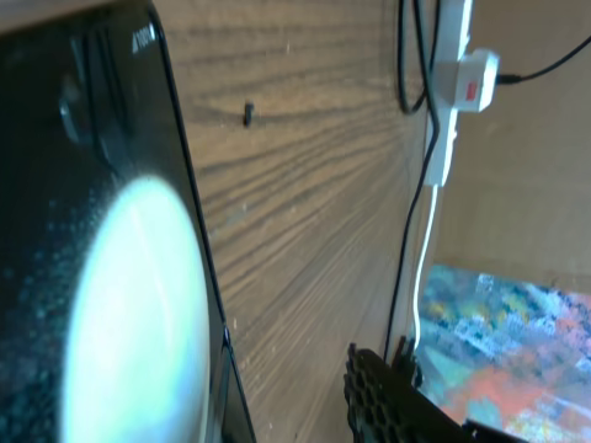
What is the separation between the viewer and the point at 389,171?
0.994ft

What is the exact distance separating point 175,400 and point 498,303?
1021 mm

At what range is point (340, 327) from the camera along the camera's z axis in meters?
0.249

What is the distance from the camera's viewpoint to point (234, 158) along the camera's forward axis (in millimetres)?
109

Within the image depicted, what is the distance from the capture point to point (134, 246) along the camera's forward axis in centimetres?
7.5

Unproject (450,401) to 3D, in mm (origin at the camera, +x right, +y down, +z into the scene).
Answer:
(417, 490, 1109)

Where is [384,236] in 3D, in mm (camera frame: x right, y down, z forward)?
(72, 13, 333)

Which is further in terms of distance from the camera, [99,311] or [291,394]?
[291,394]

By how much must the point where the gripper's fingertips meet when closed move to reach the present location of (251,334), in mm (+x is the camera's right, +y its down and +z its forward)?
(-7, 5, 42)

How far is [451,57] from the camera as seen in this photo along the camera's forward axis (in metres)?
0.402

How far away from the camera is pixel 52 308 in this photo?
5.8 cm

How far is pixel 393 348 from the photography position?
0.502 metres

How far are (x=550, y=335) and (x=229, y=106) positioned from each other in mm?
1075

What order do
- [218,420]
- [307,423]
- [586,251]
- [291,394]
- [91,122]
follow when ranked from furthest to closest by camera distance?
[586,251] > [307,423] > [291,394] > [218,420] > [91,122]

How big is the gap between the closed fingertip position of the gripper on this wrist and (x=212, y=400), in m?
0.029

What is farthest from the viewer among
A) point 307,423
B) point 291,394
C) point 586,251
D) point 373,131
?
point 586,251

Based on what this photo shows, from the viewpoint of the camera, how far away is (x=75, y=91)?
0.195ft

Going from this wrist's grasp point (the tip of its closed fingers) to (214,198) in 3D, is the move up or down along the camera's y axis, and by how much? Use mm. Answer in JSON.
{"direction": "up", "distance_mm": 40}

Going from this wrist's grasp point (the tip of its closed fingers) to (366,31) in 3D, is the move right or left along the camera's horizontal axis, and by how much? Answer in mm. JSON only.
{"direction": "right", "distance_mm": 42}

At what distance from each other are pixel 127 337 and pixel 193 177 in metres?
0.038

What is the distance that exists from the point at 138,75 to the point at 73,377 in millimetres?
53

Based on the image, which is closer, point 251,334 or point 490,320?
point 251,334

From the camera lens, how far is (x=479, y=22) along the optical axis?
0.788 metres

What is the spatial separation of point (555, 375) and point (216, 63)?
1.158 metres

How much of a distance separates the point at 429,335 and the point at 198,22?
108.9 cm

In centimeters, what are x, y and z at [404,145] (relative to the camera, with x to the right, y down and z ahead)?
(9.1, -6.4, 34.4)

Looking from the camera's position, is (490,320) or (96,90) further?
(490,320)
